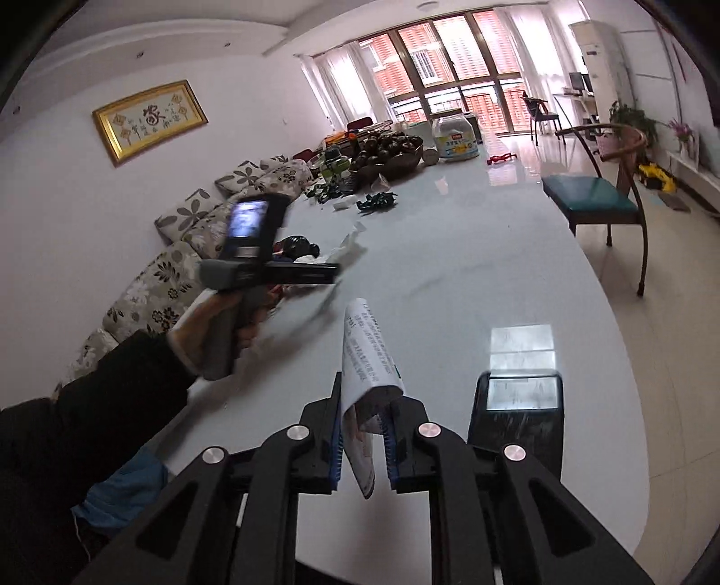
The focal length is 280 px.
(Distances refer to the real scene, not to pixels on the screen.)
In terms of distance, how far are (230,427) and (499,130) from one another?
4804mm

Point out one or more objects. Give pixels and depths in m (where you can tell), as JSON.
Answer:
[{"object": "phone", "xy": [518, 405], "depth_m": 0.159}, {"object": "folded printed paper", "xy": [367, 356]}, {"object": "chair", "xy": [594, 198]}, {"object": "fruit bowl", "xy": [392, 155], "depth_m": 0.617}]

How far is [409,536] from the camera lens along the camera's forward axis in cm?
12.5

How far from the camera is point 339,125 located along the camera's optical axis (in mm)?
3429

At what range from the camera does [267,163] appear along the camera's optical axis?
220.1 centimetres

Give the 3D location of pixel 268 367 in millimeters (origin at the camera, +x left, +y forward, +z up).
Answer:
(106, 301, -62)

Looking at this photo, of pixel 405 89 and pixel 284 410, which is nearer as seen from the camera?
pixel 284 410

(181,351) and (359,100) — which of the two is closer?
(181,351)

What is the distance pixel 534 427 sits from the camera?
0.142 metres

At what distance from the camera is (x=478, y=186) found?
46.4cm

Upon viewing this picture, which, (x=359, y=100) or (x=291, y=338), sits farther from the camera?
(x=359, y=100)

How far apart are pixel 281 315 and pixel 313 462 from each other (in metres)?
0.326

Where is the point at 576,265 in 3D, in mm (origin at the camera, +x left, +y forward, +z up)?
(-231, 227, 51)

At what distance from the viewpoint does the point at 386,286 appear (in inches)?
12.98

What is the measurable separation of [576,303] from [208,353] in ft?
1.216

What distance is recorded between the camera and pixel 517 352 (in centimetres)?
19.3

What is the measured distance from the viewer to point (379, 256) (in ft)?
1.297

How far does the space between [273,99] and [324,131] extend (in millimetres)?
973
